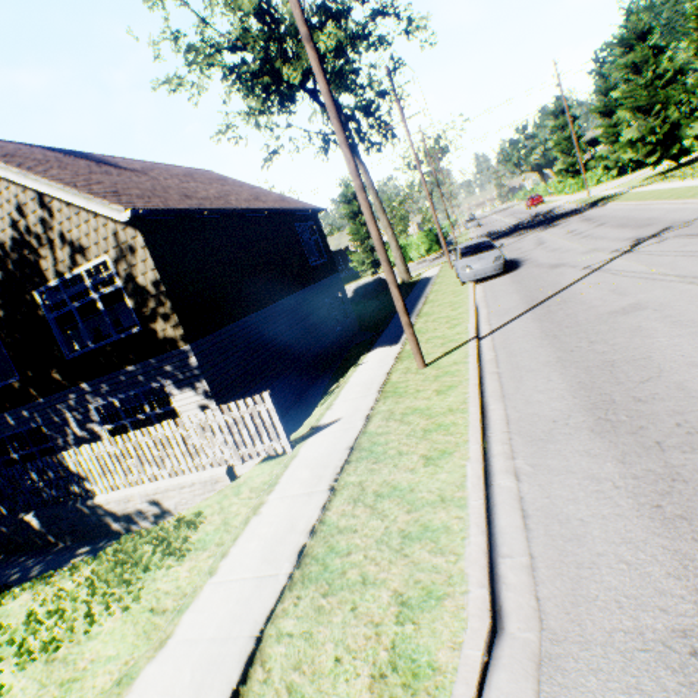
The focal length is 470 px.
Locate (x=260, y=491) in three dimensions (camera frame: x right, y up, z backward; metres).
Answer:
(-1.52, -2.42, -7.76)

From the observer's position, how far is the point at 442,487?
580cm

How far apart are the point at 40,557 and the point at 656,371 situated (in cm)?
1353

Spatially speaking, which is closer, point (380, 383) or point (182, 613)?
point (182, 613)

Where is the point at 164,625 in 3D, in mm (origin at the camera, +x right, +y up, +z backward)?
(-2114, -3162, -5106)

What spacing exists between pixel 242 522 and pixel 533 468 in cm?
399

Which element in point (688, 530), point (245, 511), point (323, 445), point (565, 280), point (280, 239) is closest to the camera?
point (688, 530)

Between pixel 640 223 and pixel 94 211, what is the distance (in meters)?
20.4

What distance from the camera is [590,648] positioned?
3360mm

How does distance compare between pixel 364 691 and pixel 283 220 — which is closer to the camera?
pixel 364 691

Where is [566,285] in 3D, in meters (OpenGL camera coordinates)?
(6.31, 1.85, -14.46)

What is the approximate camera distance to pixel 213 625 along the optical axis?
4689 millimetres

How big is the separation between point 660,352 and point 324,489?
557 cm

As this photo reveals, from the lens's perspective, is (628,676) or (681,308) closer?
(628,676)

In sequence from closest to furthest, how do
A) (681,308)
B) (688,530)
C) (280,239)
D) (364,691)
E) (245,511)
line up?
1. (364,691)
2. (688,530)
3. (245,511)
4. (681,308)
5. (280,239)

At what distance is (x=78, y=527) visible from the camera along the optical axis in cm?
1088

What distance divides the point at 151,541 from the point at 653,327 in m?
9.33

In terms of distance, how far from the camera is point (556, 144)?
63.9 meters

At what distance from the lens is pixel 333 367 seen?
65.5ft

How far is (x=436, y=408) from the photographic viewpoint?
27.4ft

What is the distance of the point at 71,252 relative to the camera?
11.8 metres

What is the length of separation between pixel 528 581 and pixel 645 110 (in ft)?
148

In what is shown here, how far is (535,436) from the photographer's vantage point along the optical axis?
6497 mm
